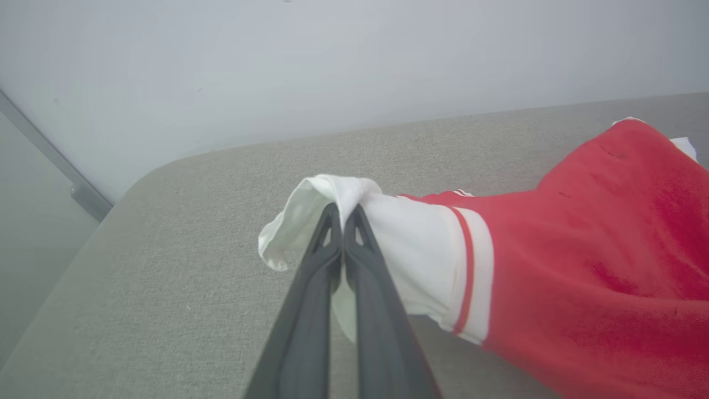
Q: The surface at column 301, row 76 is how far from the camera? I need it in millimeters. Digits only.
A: 503
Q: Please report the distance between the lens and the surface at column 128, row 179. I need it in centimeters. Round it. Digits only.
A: 66
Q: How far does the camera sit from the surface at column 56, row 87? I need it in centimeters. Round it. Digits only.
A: 49
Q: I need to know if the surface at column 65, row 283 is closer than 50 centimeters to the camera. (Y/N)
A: Y
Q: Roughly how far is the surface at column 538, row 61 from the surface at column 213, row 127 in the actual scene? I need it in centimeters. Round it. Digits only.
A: 66
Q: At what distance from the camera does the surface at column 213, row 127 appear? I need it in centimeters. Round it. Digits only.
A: 57
